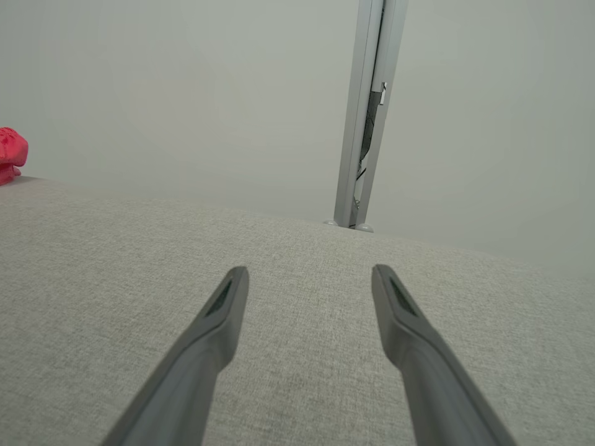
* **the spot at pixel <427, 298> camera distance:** 22.5 cm
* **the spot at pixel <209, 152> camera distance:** 67.1 cm
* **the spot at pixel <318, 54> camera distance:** 55.2 cm
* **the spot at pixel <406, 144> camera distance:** 57.2 cm
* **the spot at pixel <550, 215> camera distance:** 54.8 cm
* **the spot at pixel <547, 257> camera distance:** 57.5 cm
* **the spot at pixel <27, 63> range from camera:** 70.8 cm
